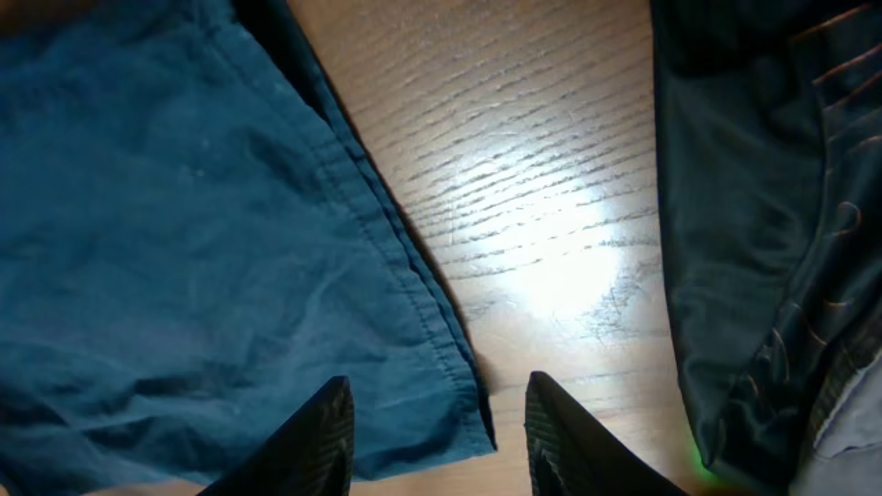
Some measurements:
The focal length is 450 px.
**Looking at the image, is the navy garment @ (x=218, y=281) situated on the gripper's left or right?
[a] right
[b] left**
b

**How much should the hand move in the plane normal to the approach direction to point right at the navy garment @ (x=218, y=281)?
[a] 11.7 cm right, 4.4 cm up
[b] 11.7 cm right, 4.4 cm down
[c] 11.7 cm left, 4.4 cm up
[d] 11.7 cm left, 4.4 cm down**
d

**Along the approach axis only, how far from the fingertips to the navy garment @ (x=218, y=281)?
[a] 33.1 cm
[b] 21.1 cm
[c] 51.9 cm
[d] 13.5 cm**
d

